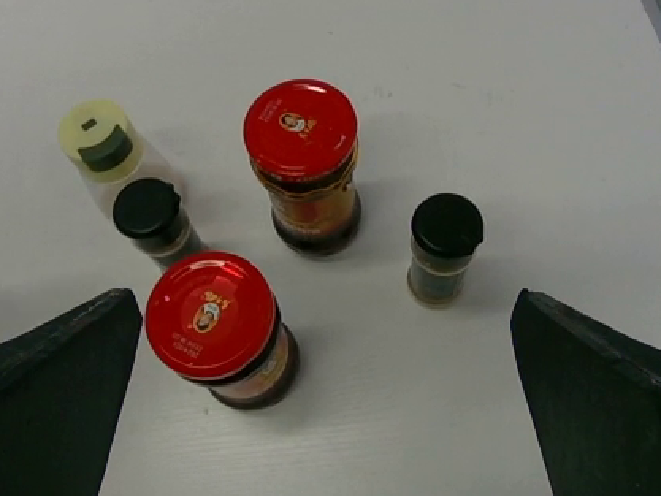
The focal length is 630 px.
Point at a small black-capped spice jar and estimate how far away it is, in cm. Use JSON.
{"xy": [447, 225], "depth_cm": 35.4}
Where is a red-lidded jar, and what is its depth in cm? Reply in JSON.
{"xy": [216, 328], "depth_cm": 30.9}
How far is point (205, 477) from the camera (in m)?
0.404
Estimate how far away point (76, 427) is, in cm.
11.4
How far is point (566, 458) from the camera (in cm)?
11.5
